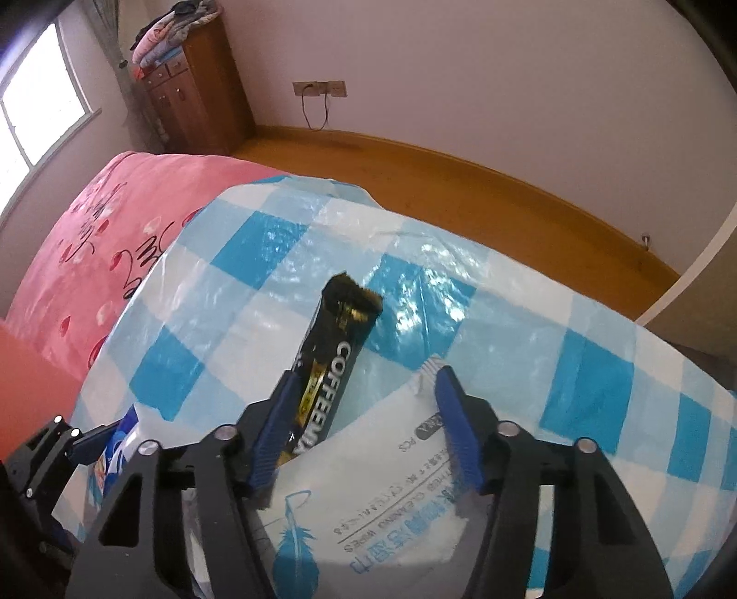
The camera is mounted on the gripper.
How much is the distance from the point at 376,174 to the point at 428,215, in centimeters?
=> Around 35.3 centimeters
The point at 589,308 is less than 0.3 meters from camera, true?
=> Yes
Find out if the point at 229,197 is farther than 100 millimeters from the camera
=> Yes
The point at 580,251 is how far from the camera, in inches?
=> Around 35.6 inches
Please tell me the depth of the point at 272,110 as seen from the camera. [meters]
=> Around 1.391 meters
